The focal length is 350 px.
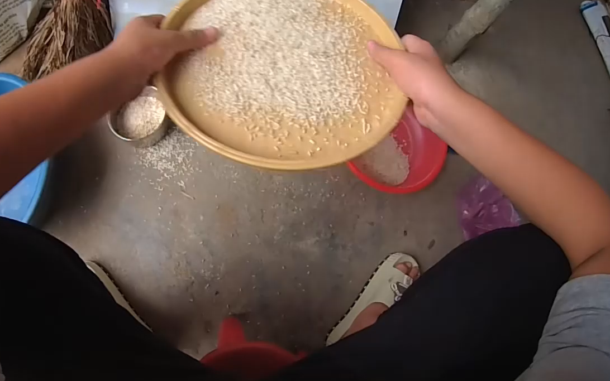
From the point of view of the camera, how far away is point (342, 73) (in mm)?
344

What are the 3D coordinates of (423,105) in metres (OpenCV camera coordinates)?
(0.115, -0.077, 0.307)

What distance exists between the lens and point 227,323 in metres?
0.611

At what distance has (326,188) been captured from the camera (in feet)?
2.353

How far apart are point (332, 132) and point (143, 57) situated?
0.187m

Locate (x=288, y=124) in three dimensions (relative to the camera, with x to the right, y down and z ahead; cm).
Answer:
(-1.5, -6.1, 31.6)

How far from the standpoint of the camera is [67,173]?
1.920 ft

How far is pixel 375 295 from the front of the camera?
0.644 meters

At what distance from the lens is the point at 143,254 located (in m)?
0.615

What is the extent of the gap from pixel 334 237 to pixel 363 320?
179 mm

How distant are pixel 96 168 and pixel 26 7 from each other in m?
0.470

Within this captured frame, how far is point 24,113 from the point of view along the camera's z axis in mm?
184

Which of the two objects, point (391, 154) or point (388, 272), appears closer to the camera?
point (388, 272)

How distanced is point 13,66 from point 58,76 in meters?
0.676

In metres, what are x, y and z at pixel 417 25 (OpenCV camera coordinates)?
(0.351, -0.466, 0.889)

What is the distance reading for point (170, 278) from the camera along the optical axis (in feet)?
2.017

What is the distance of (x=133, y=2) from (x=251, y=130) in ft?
1.653

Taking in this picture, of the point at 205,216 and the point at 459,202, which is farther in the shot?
the point at 459,202

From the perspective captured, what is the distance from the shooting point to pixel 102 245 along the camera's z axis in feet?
1.958

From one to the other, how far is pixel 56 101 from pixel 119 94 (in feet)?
0.213
